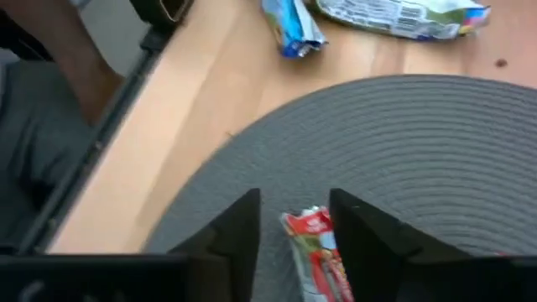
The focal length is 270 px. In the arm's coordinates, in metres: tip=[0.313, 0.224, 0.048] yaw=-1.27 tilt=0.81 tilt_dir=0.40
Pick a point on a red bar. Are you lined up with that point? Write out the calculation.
Red bar: pixel (316, 247)
Going straight down, the gripper lands at: (297, 220)
Error right in the image ~ 0.009 m
Error up in the image ~ -0.014 m
Image right, in the arm's axes = (cos(yaw), sin(yaw)) = (cos(-1.27), sin(-1.27)) = (0.296, -0.955)
Image up, in the arm's axes = (-sin(yaw), cos(yaw)) = (0.955, 0.296)
Move = error right * image right + error up * image up = 0.009 * (0.296, -0.955) + (-0.014) * (0.955, 0.296) = (-0.011, -0.013) m
New position = tip + move = (0.313, 0.224) + (-0.011, -0.013) = (0.302, 0.211) m
Length of the move = sqrt((-0.011)**2 + (-0.013)**2) = 0.017 m
Lined up (within 0.02 m)? 0.017 < 0.02, so yes
